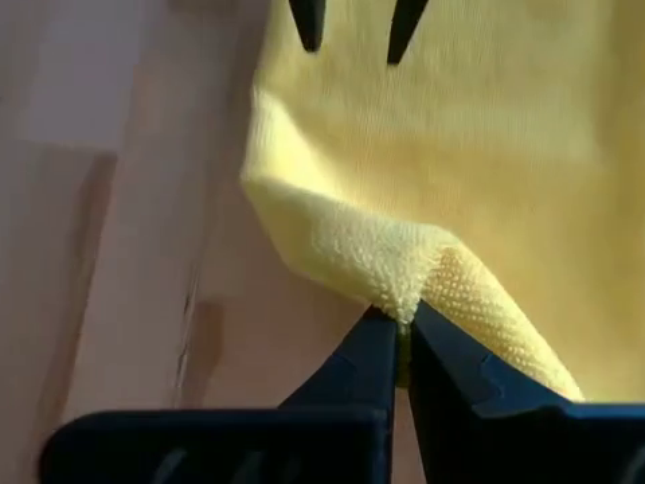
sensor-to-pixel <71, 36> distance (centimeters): 20.3
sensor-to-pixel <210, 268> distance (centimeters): 18.8
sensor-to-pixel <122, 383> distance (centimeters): 18.3
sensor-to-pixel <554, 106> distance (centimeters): 18.4
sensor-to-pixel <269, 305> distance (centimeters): 18.5
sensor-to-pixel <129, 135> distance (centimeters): 19.7
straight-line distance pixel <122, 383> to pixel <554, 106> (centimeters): 21.7
